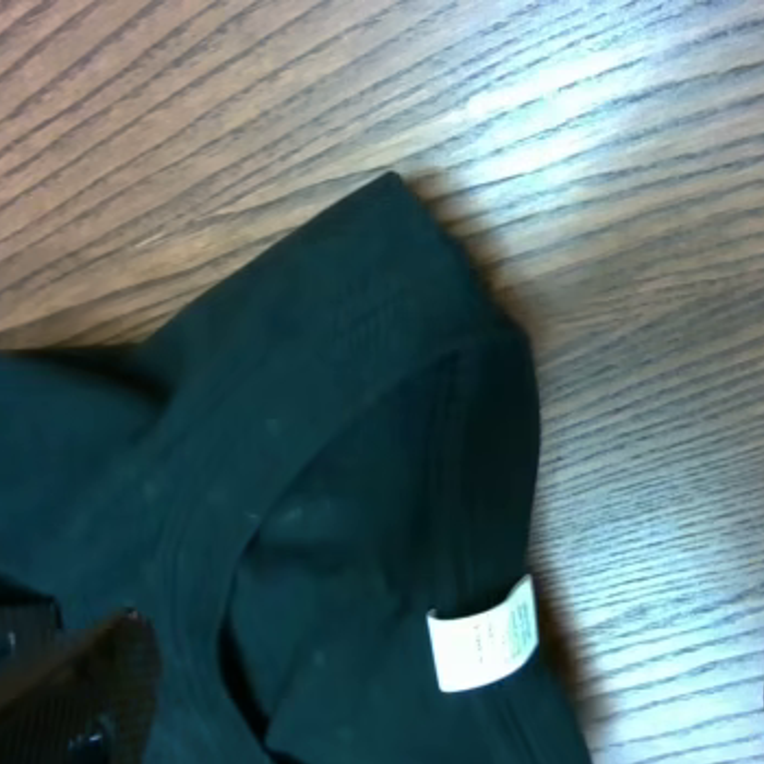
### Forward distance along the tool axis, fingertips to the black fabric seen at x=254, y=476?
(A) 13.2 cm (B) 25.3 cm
A

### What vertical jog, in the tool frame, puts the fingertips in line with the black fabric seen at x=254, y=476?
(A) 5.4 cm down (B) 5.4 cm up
A

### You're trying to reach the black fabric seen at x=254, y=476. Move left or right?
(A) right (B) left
B

